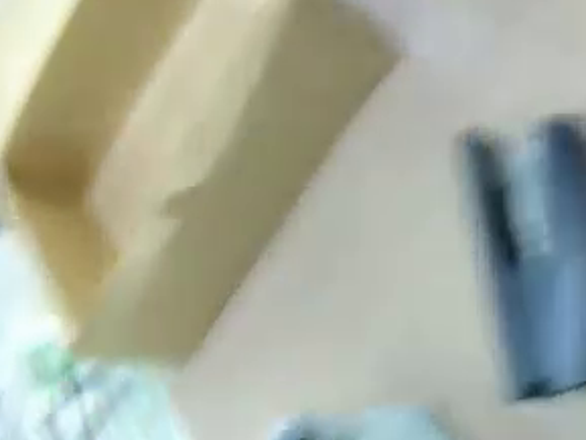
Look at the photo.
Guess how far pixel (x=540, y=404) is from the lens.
297 mm
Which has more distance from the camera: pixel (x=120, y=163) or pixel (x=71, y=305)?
pixel (x=120, y=163)
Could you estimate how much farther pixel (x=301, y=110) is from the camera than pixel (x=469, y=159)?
66 mm
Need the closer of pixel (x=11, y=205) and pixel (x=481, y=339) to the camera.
pixel (x=481, y=339)
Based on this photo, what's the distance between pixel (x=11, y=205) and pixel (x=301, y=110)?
231 mm
